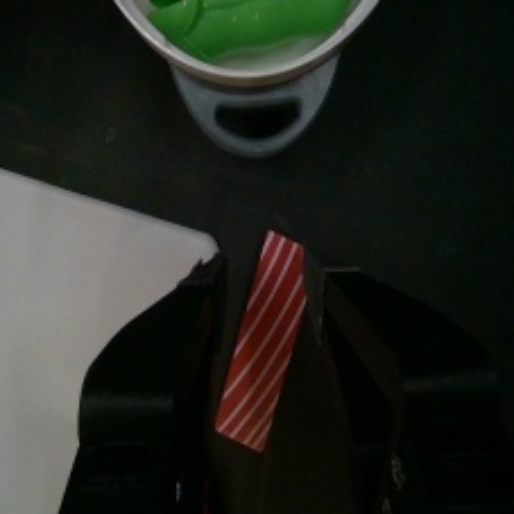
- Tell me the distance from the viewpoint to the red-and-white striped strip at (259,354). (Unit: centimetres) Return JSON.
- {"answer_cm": 16}
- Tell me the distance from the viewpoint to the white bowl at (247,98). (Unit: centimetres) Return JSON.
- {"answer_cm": 12}
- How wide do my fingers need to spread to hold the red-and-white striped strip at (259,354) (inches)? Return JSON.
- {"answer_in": 1}
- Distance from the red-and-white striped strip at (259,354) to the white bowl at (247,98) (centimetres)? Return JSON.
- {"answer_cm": 9}
